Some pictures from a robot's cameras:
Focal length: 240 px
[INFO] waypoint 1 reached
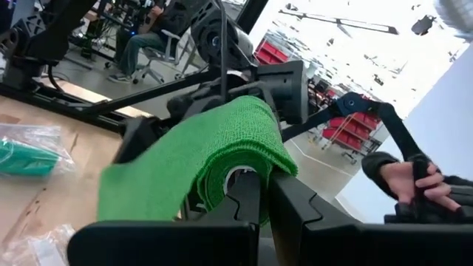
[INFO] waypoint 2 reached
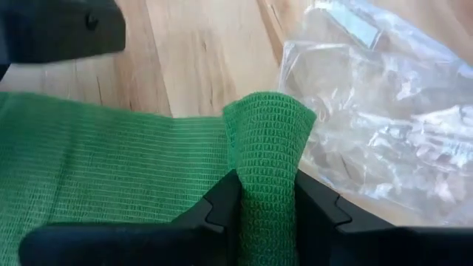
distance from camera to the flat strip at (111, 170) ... 0.12 metres
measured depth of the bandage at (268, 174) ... 0.08 metres
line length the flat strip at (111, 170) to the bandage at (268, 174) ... 0.08 metres
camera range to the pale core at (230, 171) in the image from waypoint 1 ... 0.10 metres
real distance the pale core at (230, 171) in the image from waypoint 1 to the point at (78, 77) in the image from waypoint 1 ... 2.75 metres
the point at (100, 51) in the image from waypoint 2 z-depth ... 0.09 metres
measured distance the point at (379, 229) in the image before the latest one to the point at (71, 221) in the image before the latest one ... 0.42 metres
